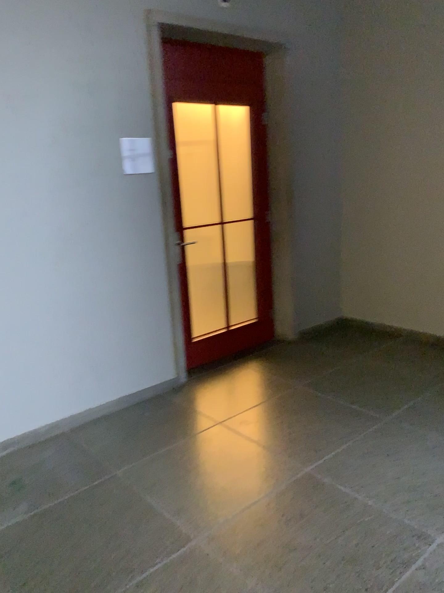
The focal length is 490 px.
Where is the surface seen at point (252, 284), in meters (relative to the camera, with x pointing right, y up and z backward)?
(0.27, 0.04, -4.22)

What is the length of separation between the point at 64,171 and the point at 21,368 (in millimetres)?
1150

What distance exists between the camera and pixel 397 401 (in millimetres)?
3080

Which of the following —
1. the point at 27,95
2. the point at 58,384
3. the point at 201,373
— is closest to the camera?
the point at 27,95

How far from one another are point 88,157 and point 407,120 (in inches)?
99.1

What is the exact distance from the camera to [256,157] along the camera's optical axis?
405 centimetres

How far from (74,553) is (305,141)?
137 inches

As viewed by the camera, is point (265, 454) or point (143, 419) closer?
point (265, 454)

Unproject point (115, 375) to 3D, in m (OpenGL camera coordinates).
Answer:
(-0.69, -0.56, -3.21)

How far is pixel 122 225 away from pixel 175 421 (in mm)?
1273

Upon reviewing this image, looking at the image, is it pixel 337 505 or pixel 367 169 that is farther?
pixel 367 169

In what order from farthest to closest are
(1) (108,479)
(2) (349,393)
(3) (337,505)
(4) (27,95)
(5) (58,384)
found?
(2) (349,393) → (5) (58,384) → (4) (27,95) → (1) (108,479) → (3) (337,505)

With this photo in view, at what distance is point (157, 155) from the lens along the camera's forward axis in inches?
125

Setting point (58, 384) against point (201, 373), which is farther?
point (201, 373)

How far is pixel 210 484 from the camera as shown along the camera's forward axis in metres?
2.36

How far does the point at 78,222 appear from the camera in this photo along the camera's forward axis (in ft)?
9.52

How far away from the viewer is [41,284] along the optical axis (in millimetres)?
2805

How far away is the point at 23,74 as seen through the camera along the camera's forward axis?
2.59 metres

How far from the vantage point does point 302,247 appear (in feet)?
14.1

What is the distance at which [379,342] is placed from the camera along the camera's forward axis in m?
4.15

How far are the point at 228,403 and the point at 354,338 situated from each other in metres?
1.59

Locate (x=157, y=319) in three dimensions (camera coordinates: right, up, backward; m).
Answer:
(-0.44, -0.20, -3.37)

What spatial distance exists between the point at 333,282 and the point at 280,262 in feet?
2.46
